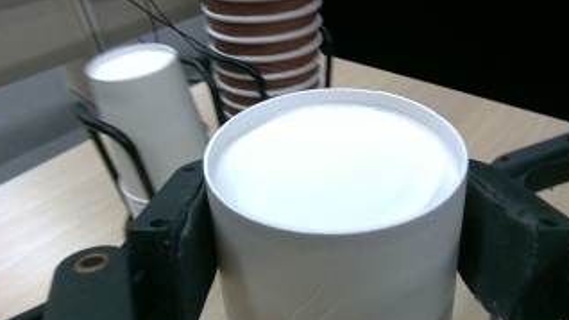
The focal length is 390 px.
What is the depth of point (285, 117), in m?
0.110
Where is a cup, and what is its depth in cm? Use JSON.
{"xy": [335, 167], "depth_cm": 8.6}
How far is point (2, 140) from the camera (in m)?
1.589
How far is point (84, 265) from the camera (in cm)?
6.9
